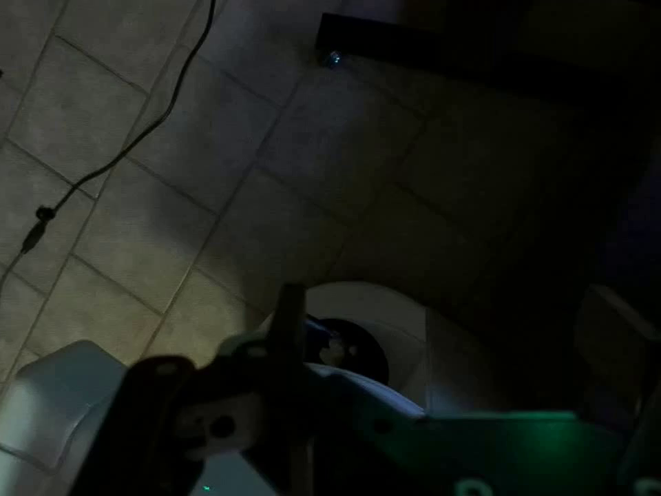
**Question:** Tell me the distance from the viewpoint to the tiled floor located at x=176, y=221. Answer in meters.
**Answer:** 1.31 m

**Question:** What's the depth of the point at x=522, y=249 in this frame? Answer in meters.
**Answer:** 1.17 m

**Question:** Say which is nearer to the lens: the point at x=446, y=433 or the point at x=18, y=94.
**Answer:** the point at x=446, y=433

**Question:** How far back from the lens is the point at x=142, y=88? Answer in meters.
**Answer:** 1.29 m

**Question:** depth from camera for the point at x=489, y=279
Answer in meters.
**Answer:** 1.19 m

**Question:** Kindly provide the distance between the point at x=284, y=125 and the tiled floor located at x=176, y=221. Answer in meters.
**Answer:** 0.37 m

